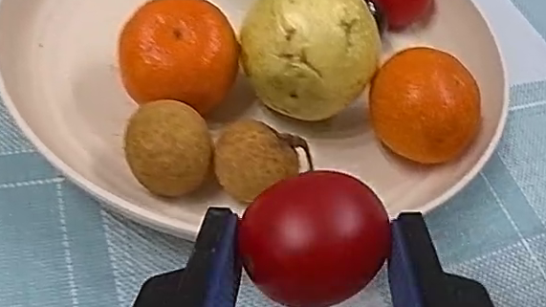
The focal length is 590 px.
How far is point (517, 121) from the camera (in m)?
0.245
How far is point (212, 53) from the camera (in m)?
0.186
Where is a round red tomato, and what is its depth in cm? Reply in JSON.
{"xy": [315, 238], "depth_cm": 10.9}
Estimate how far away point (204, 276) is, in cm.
9.8
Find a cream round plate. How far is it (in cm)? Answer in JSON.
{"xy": [44, 21], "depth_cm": 21.5}
